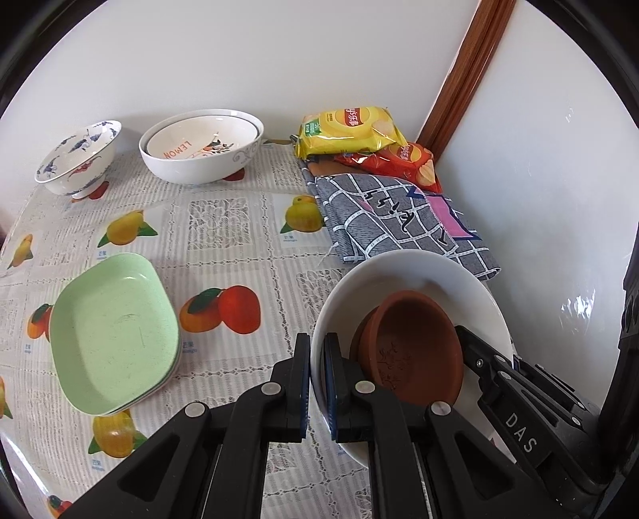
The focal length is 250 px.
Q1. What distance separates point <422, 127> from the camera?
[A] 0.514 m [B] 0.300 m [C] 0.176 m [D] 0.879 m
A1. A

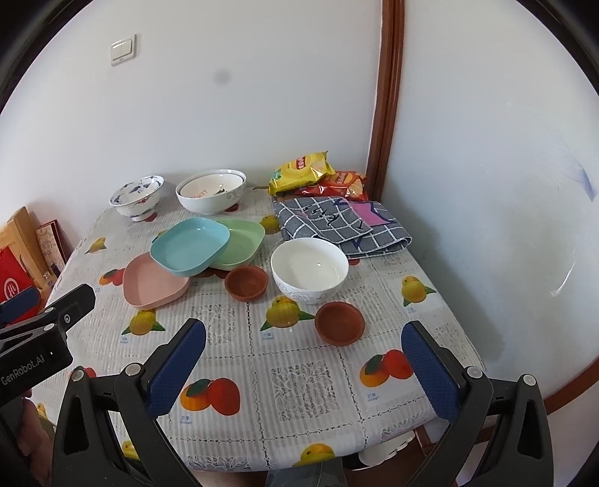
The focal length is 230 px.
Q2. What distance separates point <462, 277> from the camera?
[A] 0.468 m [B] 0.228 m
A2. A

